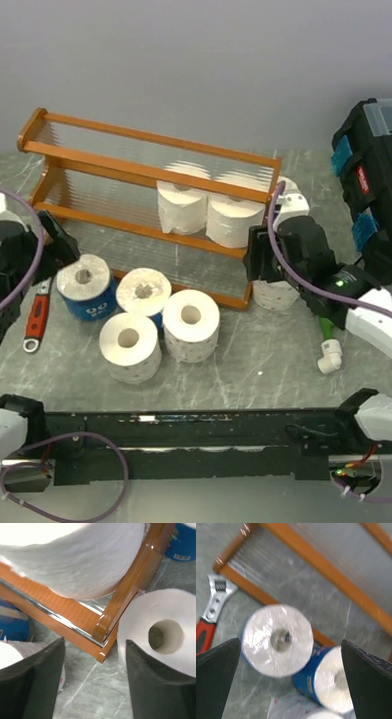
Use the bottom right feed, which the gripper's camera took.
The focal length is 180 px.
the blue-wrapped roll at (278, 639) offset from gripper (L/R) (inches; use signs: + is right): -0.9
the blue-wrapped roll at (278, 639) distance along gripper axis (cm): 6.3
